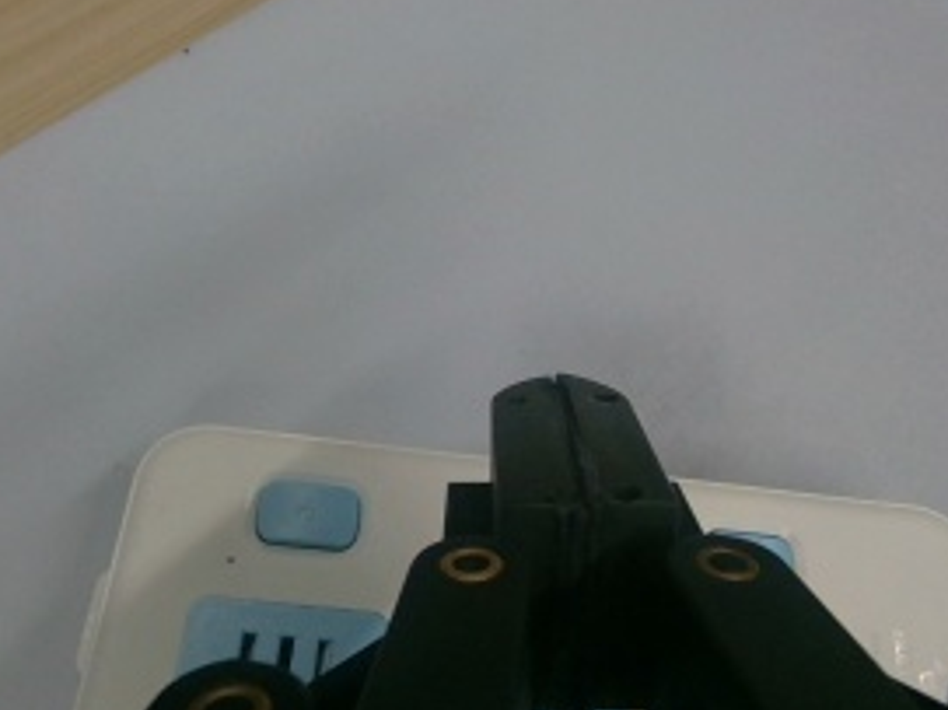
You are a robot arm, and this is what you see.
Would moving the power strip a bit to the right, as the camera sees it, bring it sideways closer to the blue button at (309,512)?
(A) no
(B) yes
A
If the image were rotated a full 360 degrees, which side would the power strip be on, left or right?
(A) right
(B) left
A
